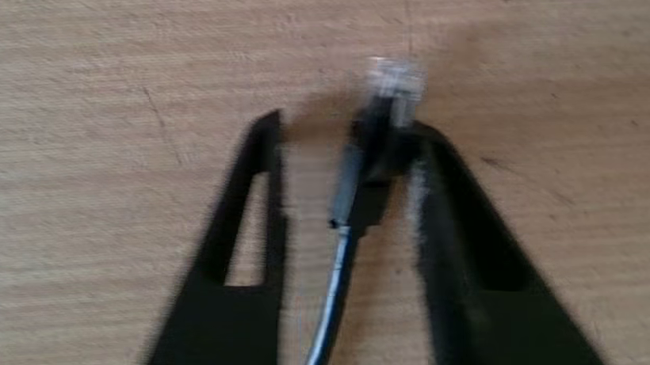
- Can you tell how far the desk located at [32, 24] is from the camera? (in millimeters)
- Approximately 121mm.
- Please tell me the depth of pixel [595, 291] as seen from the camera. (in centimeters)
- Depth: 15.4cm.
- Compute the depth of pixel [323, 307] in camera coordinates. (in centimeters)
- Looks like 14.9cm.
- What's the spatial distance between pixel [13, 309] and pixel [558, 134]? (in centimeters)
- roughly 16.0cm
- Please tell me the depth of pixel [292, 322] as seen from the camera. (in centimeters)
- About 15.0cm.
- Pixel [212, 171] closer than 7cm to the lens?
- No
